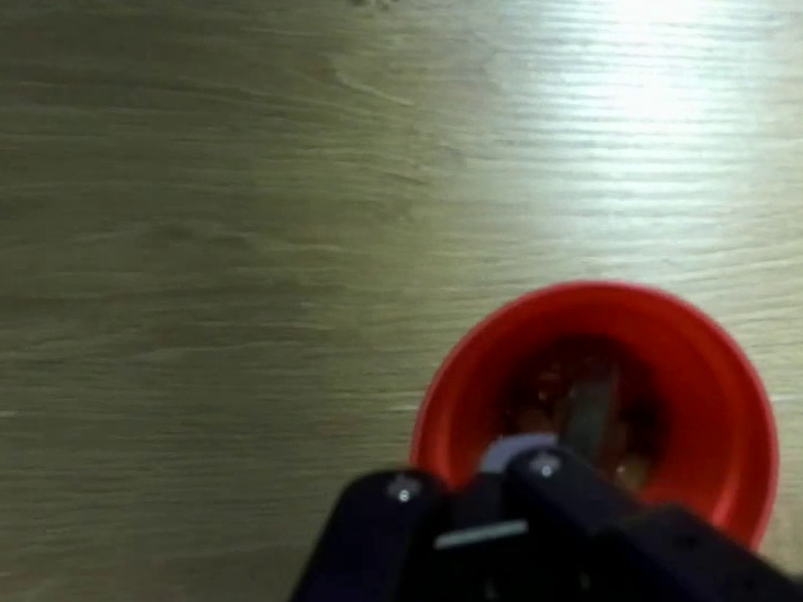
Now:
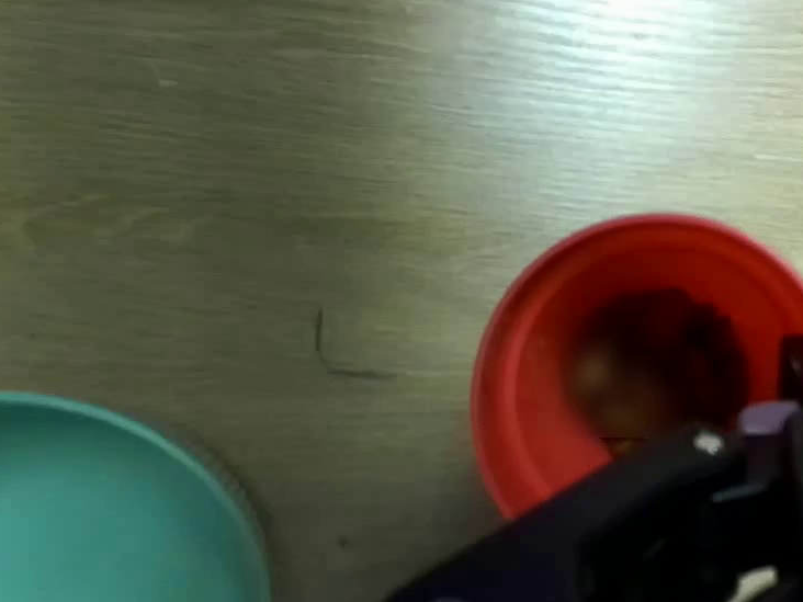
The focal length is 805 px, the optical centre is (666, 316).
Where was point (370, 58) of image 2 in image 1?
[257, 347]
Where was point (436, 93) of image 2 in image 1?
[342, 378]
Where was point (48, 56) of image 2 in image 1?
out of view
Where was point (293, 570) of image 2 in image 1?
out of view
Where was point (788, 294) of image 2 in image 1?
moved
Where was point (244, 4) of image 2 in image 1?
[97, 305]
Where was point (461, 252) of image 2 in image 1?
hidden
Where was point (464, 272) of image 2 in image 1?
hidden
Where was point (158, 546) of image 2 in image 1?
out of view
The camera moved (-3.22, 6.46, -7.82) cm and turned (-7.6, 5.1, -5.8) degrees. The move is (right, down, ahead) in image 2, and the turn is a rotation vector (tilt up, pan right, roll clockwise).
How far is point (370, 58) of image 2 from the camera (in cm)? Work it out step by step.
Match in image 1: (257, 347)
Lens distortion: small
With the camera's turn undone = (257, 347) rotated by (7.6, -5.1, 5.8) degrees = (163, 191)
Shift in x = 163 − 370 = -207 px
Pixels from centre = 163 − 666 = -503 px
Depth = (focal length × move right − pixels from centre × move ahead) / shift = (805 × (-3.22) − (-503) × (-7.82)) / (-207) = (-2592.1 − 3933.46) / (-207) = -6525.56 / (-207) = 31.5 cm
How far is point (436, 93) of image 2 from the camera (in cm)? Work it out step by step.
Match in image 1: (342, 378)
Lens distortion: small
With the camera's turn undone = (342, 378) rotated by (7.6, -5.1, 5.8) degrees = (256, 233)
Shift in x = 256 − 436 = -180 px
Pixels from centre = 256 − 666 = -410 px
Depth = (focal length × move right − pixels from centre × move ahead) / shift = (805 × (-3.22) − (-410) × (-7.82)) / (-180) = (-2592.1 − 3206.2) / (-180) = -5798.3 / (-180) = 32.2 cm
